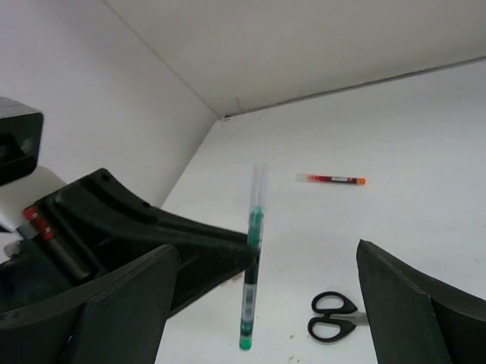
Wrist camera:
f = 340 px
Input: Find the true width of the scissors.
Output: approx. 6.7cm
